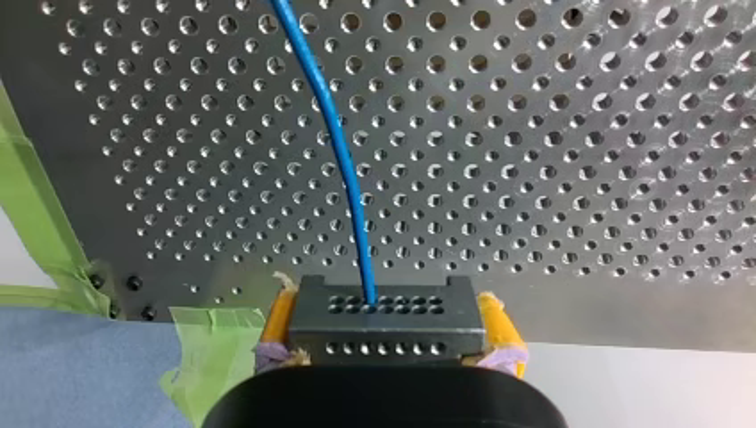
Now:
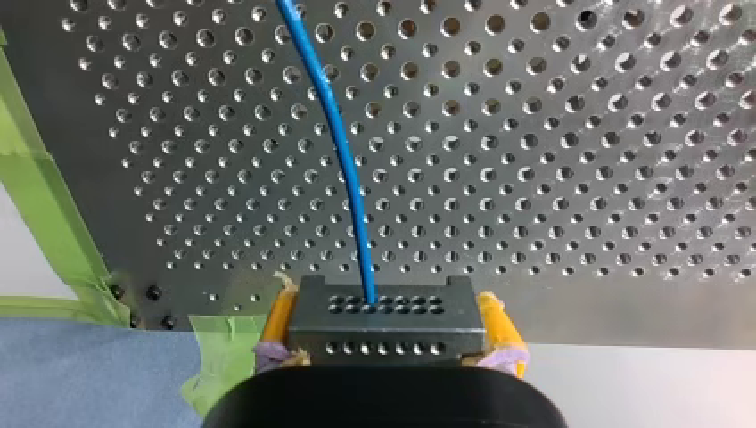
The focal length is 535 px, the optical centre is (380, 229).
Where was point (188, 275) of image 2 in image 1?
[168, 266]
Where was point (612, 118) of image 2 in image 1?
[596, 118]
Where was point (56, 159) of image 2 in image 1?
[35, 145]
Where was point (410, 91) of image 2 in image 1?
[395, 85]
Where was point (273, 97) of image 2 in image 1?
[256, 87]
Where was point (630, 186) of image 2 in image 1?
[613, 186]
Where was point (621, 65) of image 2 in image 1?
[606, 64]
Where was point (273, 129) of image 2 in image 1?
[256, 120]
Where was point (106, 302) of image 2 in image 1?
[85, 291]
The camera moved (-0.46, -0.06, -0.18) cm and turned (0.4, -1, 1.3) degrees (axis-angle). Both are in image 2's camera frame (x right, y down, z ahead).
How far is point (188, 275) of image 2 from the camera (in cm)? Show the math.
In image 1: (168, 266)
Lens distortion: small
Corrected for the turn = (168, 266) rotated by (-0.4, 1, -1.3) degrees = (180, 274)
Shift in x = 180 - 188 = -8 px, too small to triangulate
Depth by eye ~ 37.3 cm
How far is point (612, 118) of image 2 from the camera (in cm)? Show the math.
In image 1: (596, 118)
Lens distortion: small
Corrected for the turn = (596, 118) rotated by (-0.4, 1, -1.3) degrees = (604, 116)
Shift in x = 604 - 612 = -8 px, too small to triangulate
Depth by eye ~ 26.9 cm
